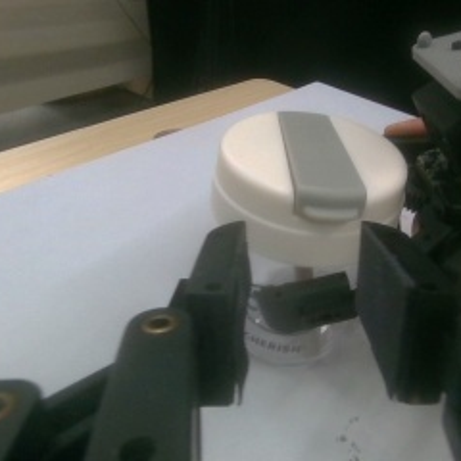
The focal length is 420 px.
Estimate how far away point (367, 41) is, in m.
0.73
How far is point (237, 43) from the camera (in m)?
1.25
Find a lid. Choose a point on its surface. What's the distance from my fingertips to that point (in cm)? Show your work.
Where the fingertips would meet: at (298, 258), depth ≈ 11.4 cm
Lid: at (308, 183), depth ≈ 14.6 cm
Forward = object depth - fingertip depth = 14.6 - 11.4 = 3.2 cm
Right of the fingertips ≈ 0.6 cm
Down from the fingertips ≈ -2.4 cm
Total distance = √(forward² + right² + down²) = √(3.2² + 0.6² + (-2.4)²) = 4.0 cm
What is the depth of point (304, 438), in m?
0.20
